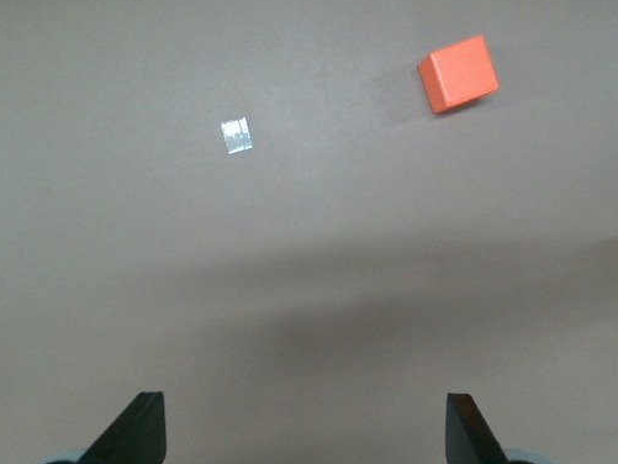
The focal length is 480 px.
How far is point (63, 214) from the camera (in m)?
0.452
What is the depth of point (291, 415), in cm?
48.5
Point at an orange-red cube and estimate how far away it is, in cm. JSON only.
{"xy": [458, 73], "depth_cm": 41.1}
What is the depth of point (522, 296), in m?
0.486
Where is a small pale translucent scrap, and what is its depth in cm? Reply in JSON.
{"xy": [236, 131], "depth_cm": 45.3}
